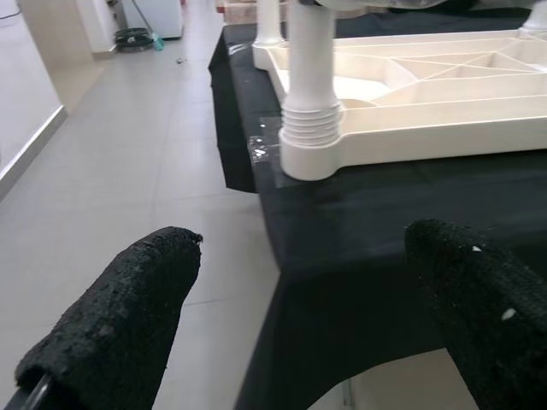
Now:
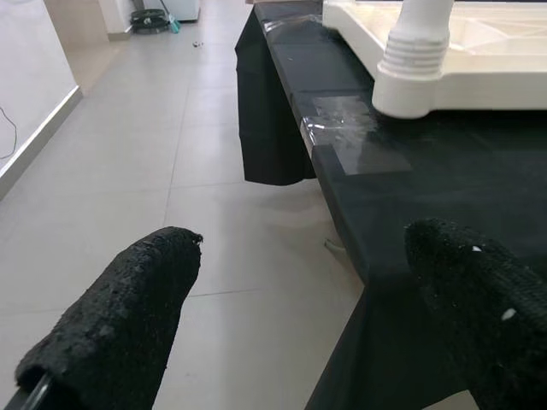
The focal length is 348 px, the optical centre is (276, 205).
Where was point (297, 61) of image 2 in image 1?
[253, 82]
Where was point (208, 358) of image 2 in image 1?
[191, 364]
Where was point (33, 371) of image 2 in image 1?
on the gripper
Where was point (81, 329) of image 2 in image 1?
on the gripper
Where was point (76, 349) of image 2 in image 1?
on the gripper
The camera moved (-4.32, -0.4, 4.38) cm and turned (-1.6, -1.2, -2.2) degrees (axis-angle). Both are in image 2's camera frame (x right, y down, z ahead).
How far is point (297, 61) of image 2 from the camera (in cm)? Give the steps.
Match in image 1: (253, 82)
Lens distortion: small
Corrected for the turn = (253, 82) rotated by (1.6, 1.2, 2.2) degrees = (265, 70)
Shift in x = 265 - 297 = -32 px
Pixels from centre = 265 - 276 = -11 px
Depth = (focal length * move right - pixels from centre * move ahead) / shift = (348 * (-4.32) - (-11) * 4.38) / (-32) = (-1503.36 - (-48.18)) / (-32) = -1455.18 / (-32) = 45.5 cm
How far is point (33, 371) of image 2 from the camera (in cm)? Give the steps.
Match in image 1: it moves with the camera, so can't triangulate
Depth by eye ~ 5.3 cm
